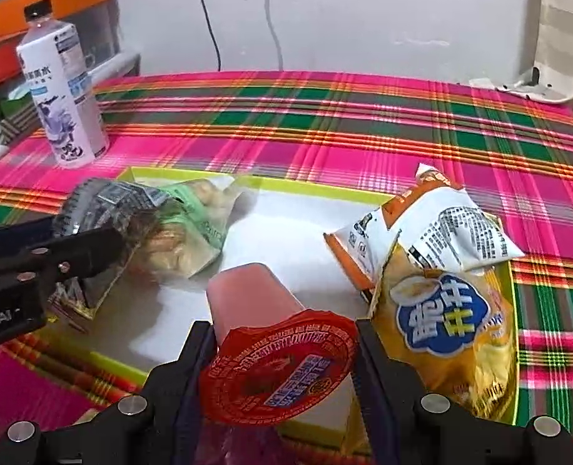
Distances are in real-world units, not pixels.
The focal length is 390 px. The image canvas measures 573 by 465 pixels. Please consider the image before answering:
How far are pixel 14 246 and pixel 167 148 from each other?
0.771 feet

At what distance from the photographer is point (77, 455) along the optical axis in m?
0.061

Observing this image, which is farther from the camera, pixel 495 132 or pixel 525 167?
pixel 495 132

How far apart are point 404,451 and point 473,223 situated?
0.464 ft

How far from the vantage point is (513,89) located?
1.459ft

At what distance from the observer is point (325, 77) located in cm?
49.5

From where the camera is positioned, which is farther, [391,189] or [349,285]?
[391,189]

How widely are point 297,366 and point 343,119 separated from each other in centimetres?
34.4

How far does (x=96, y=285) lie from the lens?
0.569ft

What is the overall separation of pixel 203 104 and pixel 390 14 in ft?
1.263

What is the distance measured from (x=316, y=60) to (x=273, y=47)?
0.089 metres

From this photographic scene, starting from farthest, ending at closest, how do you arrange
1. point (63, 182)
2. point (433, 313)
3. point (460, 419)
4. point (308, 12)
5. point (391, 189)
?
point (308, 12) → point (63, 182) → point (391, 189) → point (433, 313) → point (460, 419)

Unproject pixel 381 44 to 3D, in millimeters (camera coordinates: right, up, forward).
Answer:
(175, 342, 625)

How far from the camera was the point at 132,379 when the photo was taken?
0.181 metres

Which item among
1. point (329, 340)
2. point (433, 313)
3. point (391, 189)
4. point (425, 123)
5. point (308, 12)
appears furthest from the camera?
point (308, 12)

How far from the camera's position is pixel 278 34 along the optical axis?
666 millimetres

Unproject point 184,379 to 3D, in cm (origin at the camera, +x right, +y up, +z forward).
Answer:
(-2.4, -3.5, 8.6)

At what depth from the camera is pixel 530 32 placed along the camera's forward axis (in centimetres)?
51.0

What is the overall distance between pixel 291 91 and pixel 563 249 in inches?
14.29

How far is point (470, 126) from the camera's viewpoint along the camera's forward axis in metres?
0.378

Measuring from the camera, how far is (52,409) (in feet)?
0.581

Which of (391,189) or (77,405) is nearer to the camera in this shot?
(77,405)

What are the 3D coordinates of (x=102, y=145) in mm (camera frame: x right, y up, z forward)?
(-201, 95, 379)
